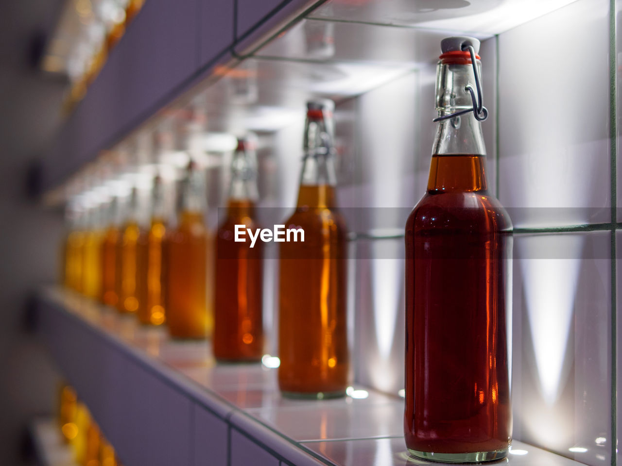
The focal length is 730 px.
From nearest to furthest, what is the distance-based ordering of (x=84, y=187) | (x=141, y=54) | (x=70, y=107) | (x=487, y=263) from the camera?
1. (x=487, y=263)
2. (x=141, y=54)
3. (x=84, y=187)
4. (x=70, y=107)

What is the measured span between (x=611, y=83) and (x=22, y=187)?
9.26 feet

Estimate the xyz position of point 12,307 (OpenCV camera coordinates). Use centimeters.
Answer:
(-116, 29, 283)

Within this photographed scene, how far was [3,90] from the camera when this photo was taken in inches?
116

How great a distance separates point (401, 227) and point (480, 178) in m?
0.28

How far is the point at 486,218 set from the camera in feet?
1.43

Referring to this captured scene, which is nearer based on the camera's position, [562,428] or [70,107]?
[562,428]

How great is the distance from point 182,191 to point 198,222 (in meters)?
0.06

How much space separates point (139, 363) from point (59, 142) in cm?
147

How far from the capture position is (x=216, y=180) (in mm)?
1354

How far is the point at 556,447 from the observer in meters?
0.50

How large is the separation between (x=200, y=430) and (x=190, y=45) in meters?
0.41

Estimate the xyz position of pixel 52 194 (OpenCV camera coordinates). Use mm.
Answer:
(-905, -133, 2541)

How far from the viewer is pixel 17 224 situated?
2.91 metres

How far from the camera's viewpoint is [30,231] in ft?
9.64

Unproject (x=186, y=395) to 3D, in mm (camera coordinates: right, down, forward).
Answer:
(-122, 160, 715)

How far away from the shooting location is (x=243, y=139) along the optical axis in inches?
35.7

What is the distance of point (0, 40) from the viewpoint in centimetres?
292

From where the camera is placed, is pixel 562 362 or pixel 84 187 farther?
pixel 84 187

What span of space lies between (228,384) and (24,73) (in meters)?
2.61

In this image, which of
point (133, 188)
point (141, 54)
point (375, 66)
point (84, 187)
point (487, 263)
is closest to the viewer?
point (487, 263)

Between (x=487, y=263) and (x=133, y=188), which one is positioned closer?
(x=487, y=263)

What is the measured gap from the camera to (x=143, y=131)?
109 cm
